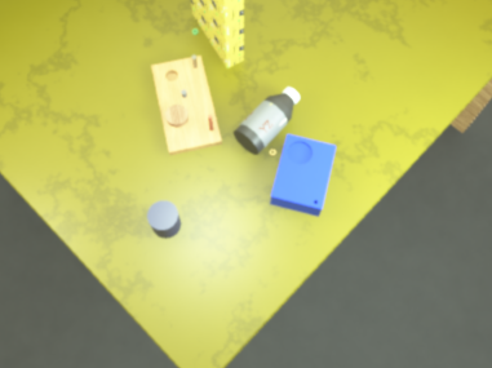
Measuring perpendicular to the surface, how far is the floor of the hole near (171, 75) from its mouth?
11 mm.
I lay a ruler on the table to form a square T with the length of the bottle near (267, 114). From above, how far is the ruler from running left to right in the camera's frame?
40 deg.
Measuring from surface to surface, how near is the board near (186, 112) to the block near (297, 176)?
107 mm.
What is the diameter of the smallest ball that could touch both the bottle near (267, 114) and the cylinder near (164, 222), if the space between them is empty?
161 mm.
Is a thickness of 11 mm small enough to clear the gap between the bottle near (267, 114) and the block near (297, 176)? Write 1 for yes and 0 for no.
1
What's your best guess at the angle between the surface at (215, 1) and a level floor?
90 deg.
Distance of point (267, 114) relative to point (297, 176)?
116 mm.
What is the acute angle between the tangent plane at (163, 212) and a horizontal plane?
0 deg.
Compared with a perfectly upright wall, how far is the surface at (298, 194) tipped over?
90 deg.
